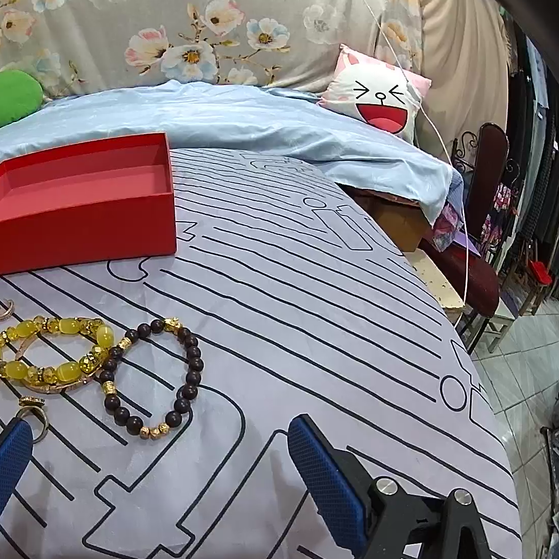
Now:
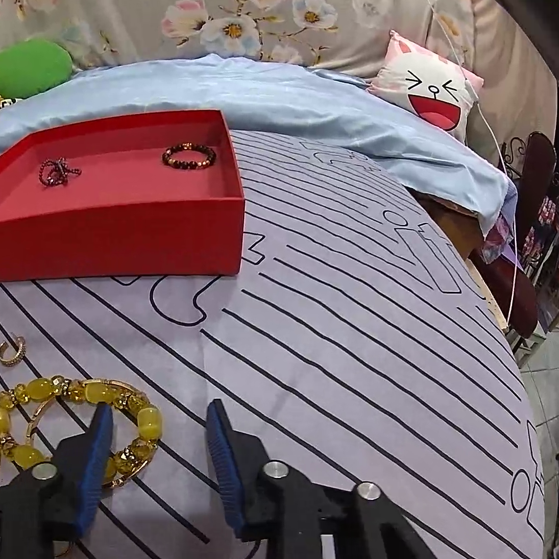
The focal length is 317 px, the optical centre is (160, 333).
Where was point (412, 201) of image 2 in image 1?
[338, 191]
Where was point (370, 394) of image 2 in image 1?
[278, 315]
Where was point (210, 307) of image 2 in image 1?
[151, 269]
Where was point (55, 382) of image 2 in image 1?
[37, 321]
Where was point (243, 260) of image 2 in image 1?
[178, 239]
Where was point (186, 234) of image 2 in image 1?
[131, 218]
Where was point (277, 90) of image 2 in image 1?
[227, 110]
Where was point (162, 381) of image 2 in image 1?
[115, 316]
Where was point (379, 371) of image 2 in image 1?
[286, 301]
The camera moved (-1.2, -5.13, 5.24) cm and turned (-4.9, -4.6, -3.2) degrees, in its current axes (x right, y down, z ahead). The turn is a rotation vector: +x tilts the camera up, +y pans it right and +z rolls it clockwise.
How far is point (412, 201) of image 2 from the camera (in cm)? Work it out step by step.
Same point in image 1: (338, 191)
Lens distortion: too large to triangulate
Depth ~ 23.8 cm
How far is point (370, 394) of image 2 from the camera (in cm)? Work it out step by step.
Same point in image 1: (278, 315)
Lens distortion: too large to triangulate
Depth ~ 12.5 cm
